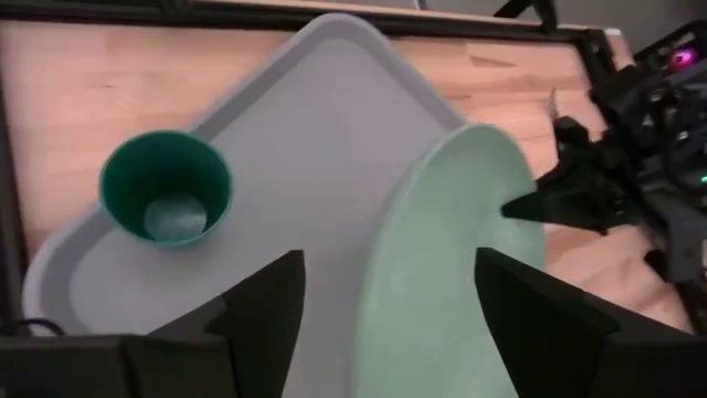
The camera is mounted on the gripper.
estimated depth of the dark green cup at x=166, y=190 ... 31.6 cm.
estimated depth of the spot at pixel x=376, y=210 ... 41.5 cm.
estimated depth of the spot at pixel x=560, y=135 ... 33.9 cm.
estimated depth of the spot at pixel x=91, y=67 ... 32.9 cm.
